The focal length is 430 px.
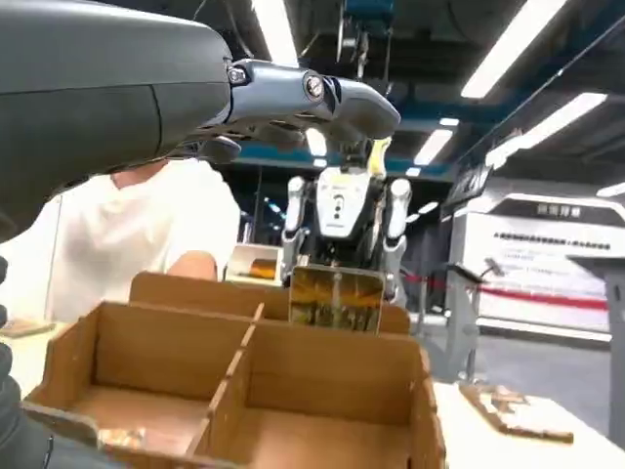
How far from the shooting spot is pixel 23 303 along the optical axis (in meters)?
0.631

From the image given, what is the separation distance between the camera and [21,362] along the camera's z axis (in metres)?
0.477

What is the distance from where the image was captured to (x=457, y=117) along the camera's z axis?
4.029 m

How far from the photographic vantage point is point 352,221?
209.4 centimetres

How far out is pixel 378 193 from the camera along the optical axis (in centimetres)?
214.0

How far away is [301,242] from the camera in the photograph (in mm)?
2362

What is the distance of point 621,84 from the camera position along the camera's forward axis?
3419 millimetres

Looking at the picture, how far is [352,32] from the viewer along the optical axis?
7.158 feet
